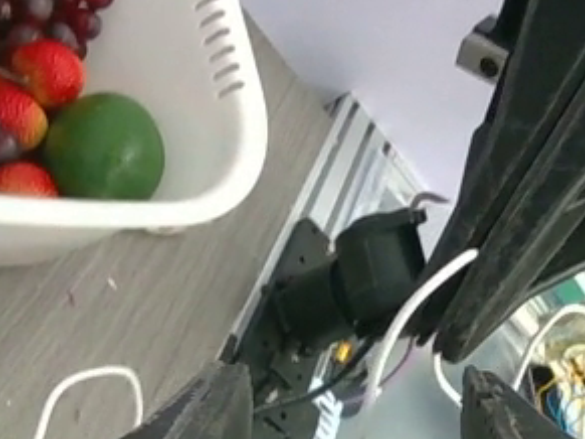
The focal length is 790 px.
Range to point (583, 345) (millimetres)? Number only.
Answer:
981
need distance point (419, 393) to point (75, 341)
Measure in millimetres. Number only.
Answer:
380
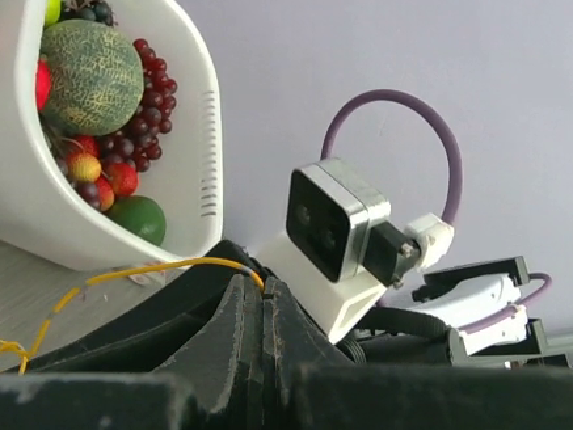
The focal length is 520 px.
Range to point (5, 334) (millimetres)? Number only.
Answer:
455
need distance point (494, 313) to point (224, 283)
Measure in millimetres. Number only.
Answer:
321
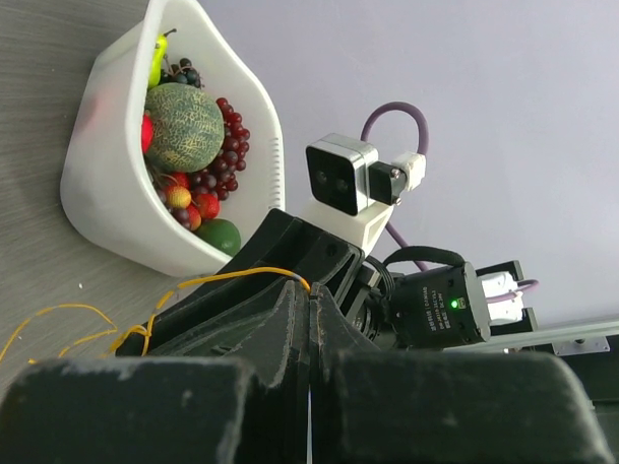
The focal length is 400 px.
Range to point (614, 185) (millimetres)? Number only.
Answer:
747
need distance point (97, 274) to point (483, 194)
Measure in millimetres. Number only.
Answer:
716
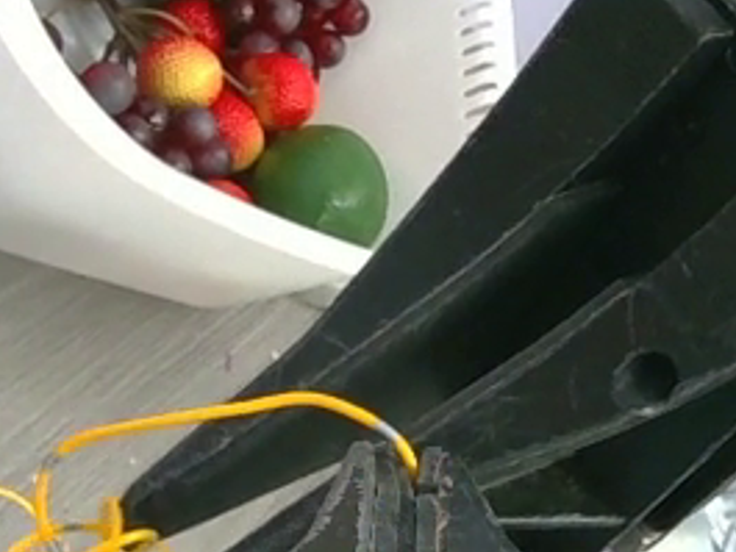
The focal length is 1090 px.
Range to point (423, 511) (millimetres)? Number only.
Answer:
111
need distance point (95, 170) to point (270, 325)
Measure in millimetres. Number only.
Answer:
239
